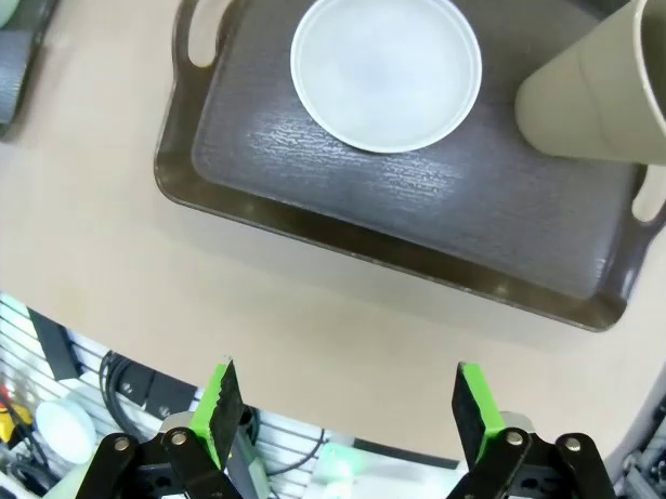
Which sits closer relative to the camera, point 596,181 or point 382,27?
point 382,27

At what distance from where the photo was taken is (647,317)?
0.940 feet

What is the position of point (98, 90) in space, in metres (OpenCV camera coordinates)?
(-0.203, -0.139, 0.277)

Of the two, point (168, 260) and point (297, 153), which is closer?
point (297, 153)

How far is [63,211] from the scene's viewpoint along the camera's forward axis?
29.7 cm

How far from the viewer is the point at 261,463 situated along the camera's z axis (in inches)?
18.12

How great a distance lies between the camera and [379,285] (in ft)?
0.965

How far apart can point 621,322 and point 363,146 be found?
11.28 inches

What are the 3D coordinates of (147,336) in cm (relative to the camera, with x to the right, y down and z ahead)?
(-16.3, 7.5, 31.2)

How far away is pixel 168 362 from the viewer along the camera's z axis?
315 millimetres

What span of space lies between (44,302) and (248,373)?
0.732 feet

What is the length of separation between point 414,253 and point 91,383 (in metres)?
0.511

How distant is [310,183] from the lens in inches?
10.99

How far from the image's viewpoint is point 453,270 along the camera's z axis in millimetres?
272

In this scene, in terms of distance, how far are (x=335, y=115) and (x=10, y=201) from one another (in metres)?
0.337

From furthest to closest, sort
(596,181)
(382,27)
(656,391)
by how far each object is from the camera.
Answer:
1. (656,391)
2. (596,181)
3. (382,27)

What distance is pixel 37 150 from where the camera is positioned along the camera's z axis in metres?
0.288

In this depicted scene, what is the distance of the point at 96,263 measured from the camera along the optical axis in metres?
0.304

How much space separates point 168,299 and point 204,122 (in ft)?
0.478

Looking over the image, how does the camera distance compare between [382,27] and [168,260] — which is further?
[168,260]

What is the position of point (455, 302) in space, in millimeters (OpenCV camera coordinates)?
(95, 41, 294)

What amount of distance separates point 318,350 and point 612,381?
0.289 metres

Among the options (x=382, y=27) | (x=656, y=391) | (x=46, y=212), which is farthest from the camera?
(x=656, y=391)
